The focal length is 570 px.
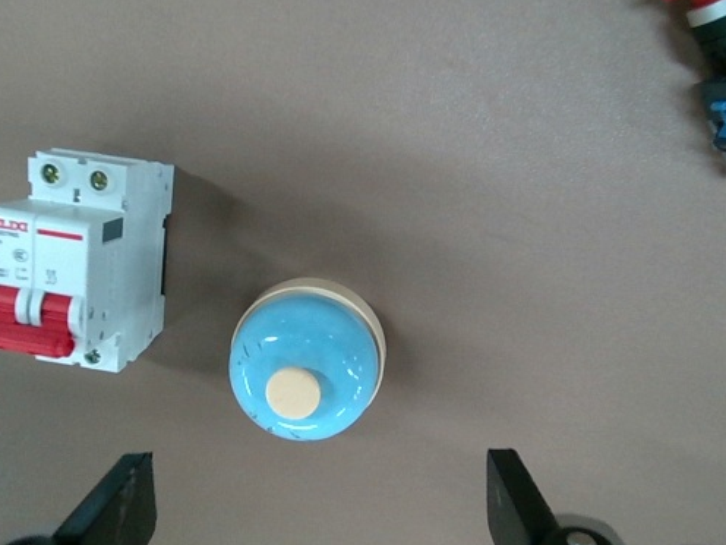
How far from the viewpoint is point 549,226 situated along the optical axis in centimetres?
22.4

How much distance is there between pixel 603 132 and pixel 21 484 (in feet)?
0.99

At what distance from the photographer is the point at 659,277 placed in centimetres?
22.6

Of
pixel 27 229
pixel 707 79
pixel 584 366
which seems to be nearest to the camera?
pixel 27 229

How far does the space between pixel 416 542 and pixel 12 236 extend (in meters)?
0.21

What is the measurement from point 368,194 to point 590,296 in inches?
3.89

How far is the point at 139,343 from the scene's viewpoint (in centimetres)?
22.5

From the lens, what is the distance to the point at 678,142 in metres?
0.21

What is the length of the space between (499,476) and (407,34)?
15.8 cm

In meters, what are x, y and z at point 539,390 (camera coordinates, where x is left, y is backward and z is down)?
(-0.074, -0.240, 0.049)

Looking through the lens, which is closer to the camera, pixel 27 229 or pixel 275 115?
pixel 27 229

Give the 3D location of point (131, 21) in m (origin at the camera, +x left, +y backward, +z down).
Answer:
(0.091, -0.216, -0.098)

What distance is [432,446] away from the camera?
25.0cm

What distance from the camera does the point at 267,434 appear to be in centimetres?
25.5

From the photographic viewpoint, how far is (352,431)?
0.25 m

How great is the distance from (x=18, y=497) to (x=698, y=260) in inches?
12.68

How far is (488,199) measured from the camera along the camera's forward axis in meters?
0.22

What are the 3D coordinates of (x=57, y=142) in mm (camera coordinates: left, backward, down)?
(126, -230, -54)

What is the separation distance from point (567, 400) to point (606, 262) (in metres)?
0.06

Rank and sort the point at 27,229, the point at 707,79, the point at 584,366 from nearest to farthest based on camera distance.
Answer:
the point at 27,229 < the point at 707,79 < the point at 584,366

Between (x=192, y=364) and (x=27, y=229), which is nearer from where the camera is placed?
(x=27, y=229)

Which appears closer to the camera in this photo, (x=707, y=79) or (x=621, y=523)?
(x=707, y=79)

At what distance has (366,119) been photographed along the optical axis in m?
0.22
